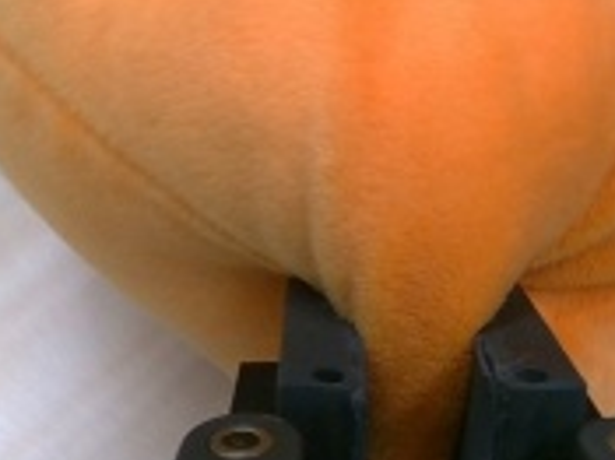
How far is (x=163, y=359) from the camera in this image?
0.158 metres

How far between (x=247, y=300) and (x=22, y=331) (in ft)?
0.285

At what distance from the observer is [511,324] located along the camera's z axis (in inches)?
3.31

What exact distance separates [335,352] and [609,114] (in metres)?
0.038

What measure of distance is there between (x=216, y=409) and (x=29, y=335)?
43mm

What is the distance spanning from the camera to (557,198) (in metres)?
0.079

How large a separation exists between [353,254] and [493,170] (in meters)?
0.016

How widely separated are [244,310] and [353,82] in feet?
0.115

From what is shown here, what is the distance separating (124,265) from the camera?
0.095 meters

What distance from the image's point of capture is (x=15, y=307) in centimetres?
16.4

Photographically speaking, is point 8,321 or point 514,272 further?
point 8,321

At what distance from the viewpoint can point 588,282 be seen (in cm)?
9.9

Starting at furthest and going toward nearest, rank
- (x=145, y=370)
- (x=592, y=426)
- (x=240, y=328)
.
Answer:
(x=145, y=370)
(x=240, y=328)
(x=592, y=426)

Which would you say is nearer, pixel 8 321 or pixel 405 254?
pixel 405 254

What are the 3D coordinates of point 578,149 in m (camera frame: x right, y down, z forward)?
(0.028, -0.008, 0.078)

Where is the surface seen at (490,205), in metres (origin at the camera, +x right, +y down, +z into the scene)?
(0.018, -0.002, 0.075)

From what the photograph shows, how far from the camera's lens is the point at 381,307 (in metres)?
0.079

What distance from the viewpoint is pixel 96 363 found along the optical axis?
0.157m

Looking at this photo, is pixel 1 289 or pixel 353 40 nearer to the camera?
pixel 353 40

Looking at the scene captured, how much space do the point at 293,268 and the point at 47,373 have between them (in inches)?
3.66

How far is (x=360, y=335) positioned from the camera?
82 mm

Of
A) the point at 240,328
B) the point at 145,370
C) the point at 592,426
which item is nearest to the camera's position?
the point at 592,426

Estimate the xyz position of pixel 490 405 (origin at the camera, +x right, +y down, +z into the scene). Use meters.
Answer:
(0.019, 0.018, 0.076)
